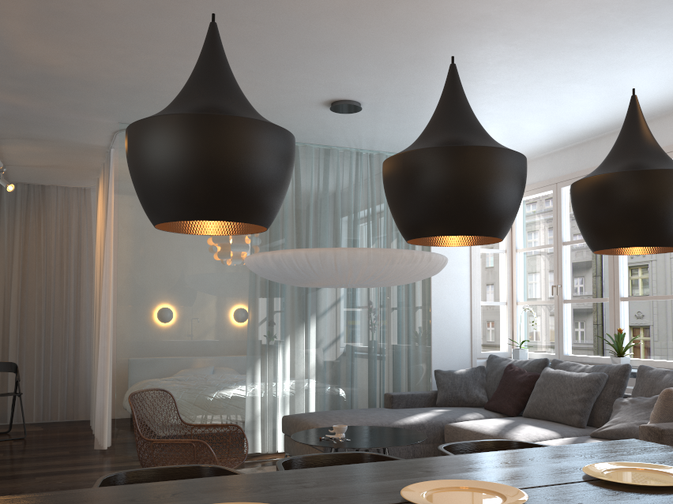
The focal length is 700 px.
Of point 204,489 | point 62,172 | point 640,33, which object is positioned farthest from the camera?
point 62,172

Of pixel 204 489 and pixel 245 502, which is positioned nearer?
pixel 245 502

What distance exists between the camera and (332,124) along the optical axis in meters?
5.73

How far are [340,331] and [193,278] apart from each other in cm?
139

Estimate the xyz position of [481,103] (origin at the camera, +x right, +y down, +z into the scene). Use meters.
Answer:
(1.07, -1.09, 5.18)

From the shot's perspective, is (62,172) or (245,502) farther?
(62,172)

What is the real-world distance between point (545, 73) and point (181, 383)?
363 centimetres

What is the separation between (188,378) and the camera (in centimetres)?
572

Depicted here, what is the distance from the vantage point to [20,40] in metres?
4.09

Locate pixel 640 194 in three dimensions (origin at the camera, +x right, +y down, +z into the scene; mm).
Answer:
(914, -173, 2096)

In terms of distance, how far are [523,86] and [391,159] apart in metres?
3.20

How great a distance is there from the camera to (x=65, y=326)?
8.11 metres

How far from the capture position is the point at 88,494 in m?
2.02

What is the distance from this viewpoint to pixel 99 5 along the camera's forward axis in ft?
12.0

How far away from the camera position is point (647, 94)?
495 centimetres

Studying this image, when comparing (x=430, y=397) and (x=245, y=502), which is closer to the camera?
(x=245, y=502)

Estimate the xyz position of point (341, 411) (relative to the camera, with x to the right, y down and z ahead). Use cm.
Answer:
(4, 133, 576)

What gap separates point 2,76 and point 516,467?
4.10 metres

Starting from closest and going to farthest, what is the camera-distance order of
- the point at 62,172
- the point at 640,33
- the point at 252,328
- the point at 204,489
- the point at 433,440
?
the point at 204,489
the point at 640,33
the point at 433,440
the point at 252,328
the point at 62,172

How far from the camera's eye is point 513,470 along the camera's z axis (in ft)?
7.57

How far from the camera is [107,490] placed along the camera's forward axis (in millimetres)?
2057

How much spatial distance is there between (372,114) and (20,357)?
16.7 feet

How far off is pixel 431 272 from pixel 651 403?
5.38 feet
